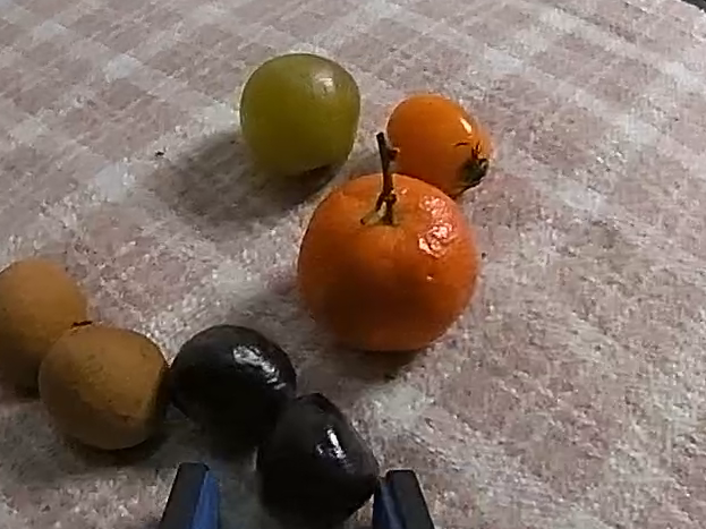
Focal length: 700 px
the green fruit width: 0.03m
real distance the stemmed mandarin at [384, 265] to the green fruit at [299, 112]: 0.05m
